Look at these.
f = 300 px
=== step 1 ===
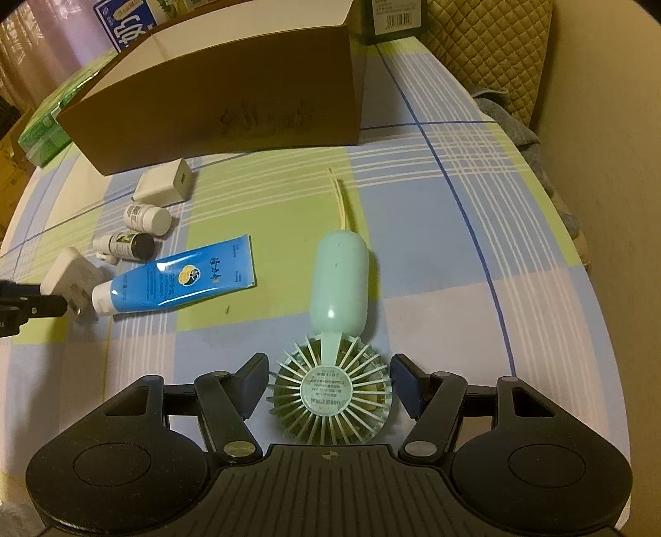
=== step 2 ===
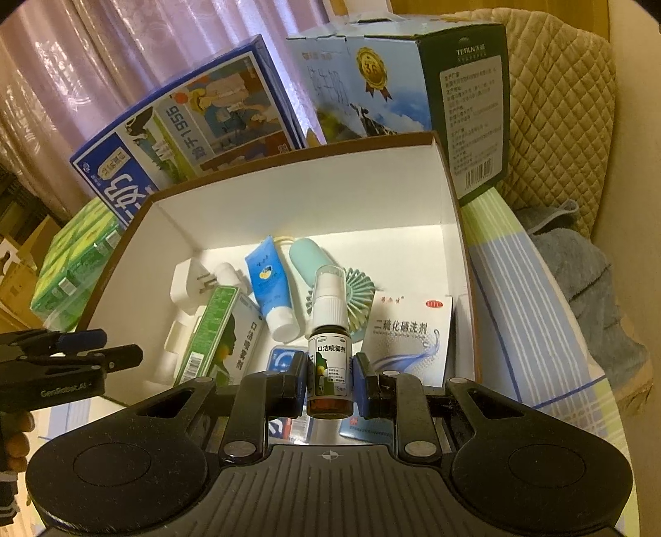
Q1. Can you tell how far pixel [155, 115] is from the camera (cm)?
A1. 26.1 cm

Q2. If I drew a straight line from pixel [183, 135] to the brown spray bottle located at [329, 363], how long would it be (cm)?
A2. 30.4 cm

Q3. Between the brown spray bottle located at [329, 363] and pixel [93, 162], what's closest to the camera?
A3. The brown spray bottle located at [329, 363]

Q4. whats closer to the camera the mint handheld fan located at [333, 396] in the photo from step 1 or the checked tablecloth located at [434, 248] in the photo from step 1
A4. The mint handheld fan

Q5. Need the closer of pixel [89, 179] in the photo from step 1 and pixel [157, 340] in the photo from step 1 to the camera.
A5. Pixel [157, 340] in the photo from step 1

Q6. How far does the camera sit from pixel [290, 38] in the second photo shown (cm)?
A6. 32.3 cm

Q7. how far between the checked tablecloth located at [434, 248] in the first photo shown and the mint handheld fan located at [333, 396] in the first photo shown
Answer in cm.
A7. 12.9 cm

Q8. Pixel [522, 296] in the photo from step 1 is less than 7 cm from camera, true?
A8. No

